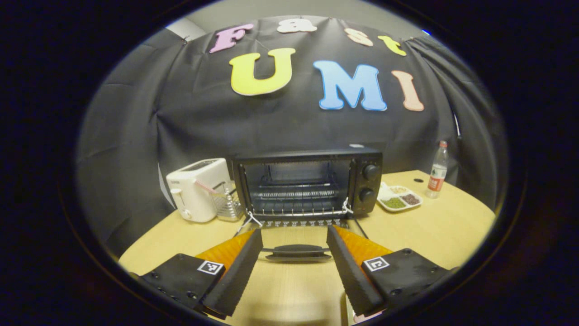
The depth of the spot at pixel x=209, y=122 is 58.9 cm.
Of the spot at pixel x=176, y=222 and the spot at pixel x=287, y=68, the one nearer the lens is the spot at pixel x=176, y=222.
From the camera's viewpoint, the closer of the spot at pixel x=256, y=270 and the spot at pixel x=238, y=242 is the spot at pixel x=238, y=242.
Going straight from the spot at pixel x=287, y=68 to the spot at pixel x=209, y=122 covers 46.9 cm.
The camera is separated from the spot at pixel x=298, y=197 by 43.9 cm.
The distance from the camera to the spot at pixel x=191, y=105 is 55.9 cm.
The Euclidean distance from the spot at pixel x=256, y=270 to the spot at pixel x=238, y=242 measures 17.7 cm.
